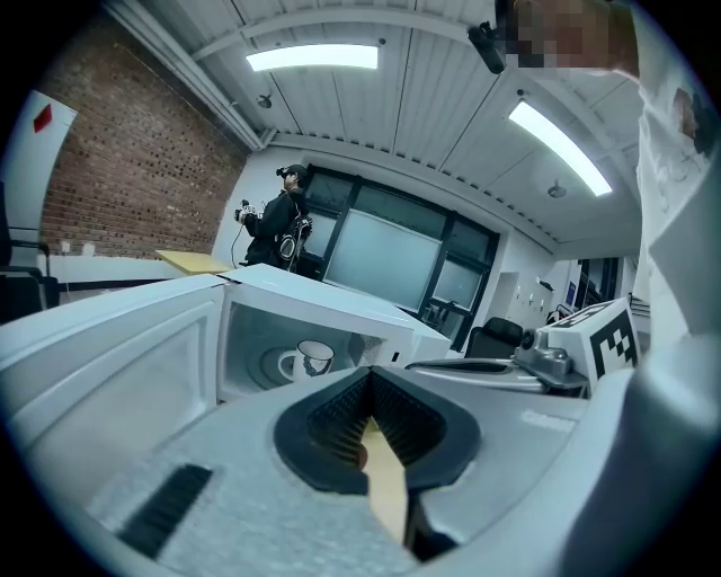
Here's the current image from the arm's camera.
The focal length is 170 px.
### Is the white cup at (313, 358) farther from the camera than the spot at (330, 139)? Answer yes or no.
no

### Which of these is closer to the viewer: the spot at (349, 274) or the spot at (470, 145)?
the spot at (470, 145)

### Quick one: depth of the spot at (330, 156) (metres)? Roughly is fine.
approximately 2.3m

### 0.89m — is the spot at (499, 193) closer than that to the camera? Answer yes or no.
no

